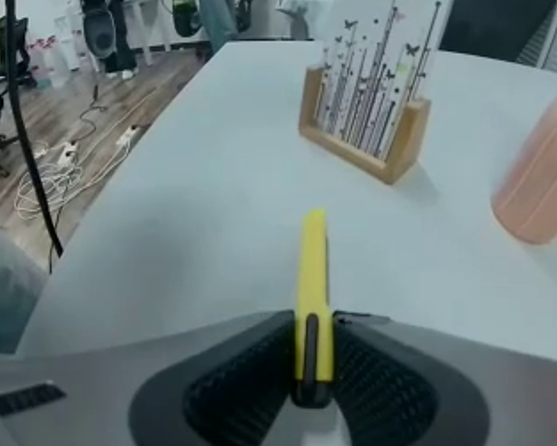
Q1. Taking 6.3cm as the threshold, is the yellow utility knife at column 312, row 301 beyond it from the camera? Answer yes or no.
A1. yes

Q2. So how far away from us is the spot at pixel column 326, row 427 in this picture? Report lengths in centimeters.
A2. 10.3cm

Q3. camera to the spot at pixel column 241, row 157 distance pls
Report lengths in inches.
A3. 8.7in

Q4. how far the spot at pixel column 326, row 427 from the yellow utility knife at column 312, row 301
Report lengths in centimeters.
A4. 5.7cm

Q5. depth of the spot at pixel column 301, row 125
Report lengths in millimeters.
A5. 229mm

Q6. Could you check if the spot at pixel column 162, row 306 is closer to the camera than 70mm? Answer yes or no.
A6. no

